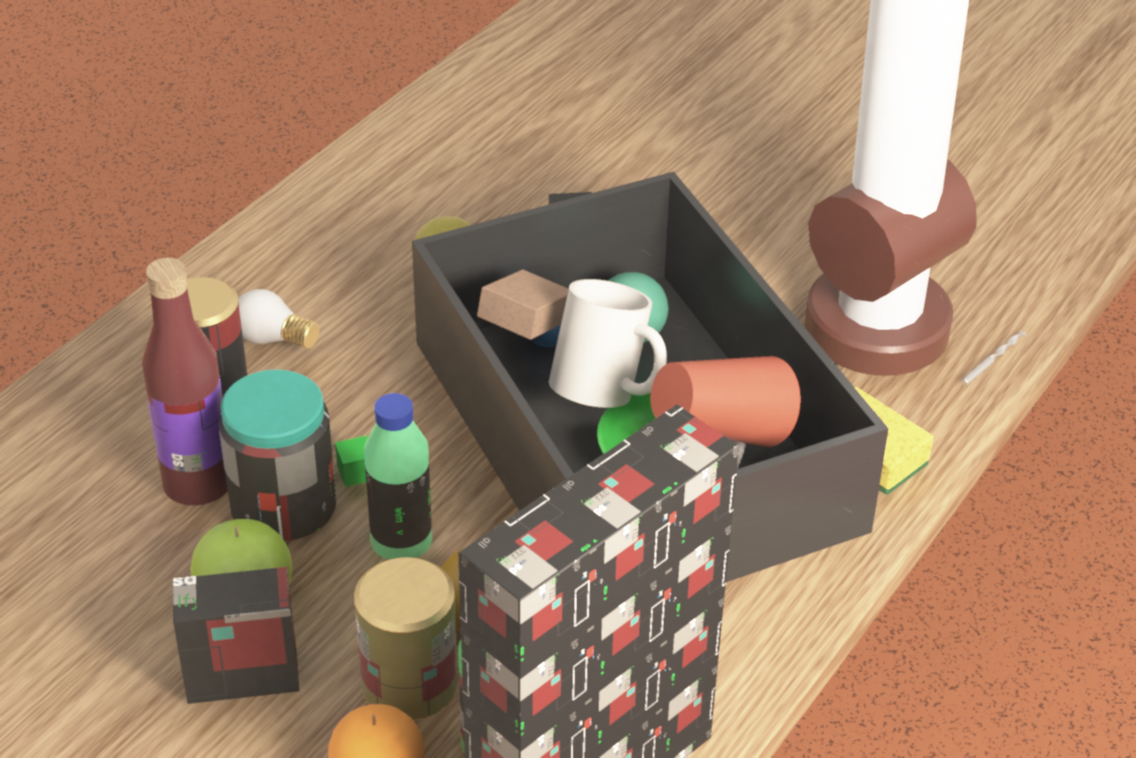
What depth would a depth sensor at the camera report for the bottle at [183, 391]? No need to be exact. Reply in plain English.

In this image, the depth of the bottle at [183, 391] is roughly 1.6 m.

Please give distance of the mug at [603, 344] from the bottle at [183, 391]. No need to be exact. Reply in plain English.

Straight-line distance, the mug at [603, 344] to the bottle at [183, 391]: 0.4 m.

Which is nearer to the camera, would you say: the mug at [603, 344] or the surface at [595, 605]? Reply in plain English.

Between the surface at [595, 605] and the mug at [603, 344], the nearer to the camera turns out to be the surface at [595, 605].

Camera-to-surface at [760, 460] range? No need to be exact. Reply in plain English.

The estimated depth of the surface at [760, 460] from the camera is 1.8 m.

